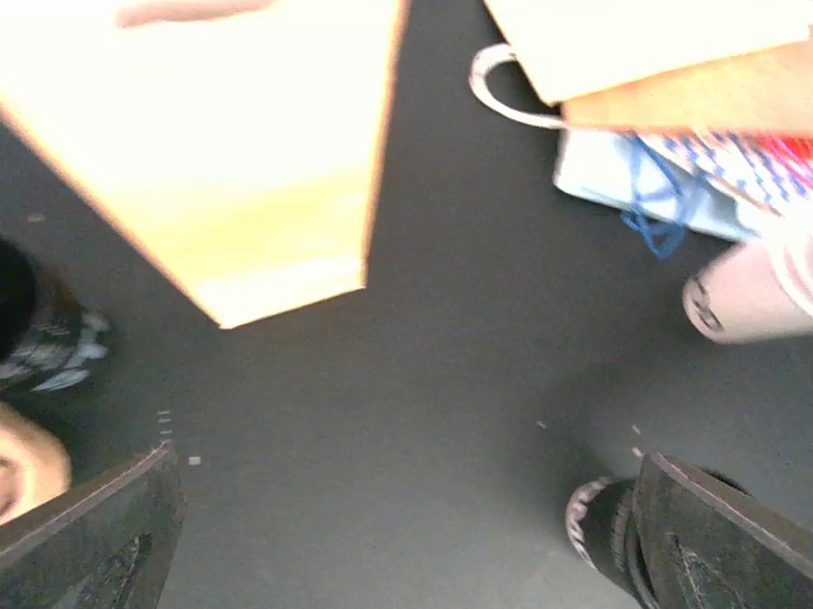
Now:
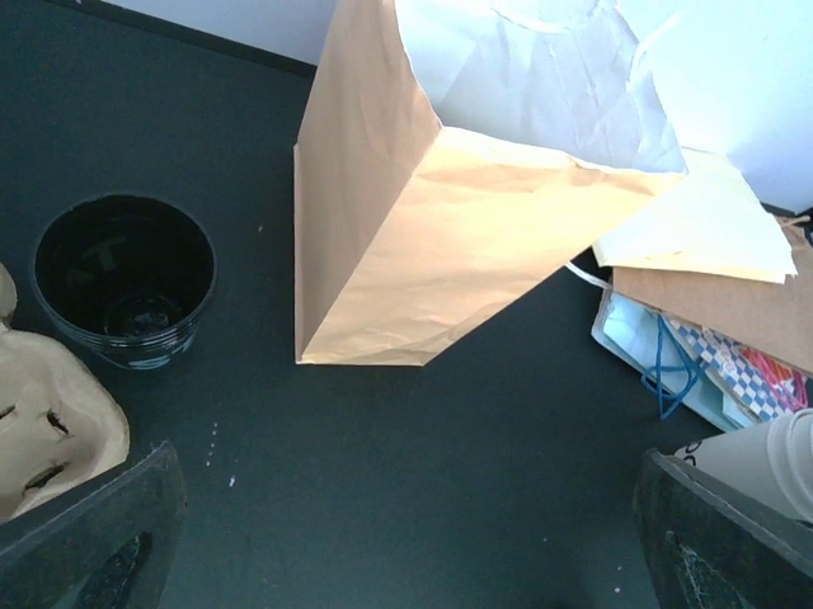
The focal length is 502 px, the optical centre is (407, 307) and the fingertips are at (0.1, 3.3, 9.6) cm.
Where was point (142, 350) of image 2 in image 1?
[40, 371]
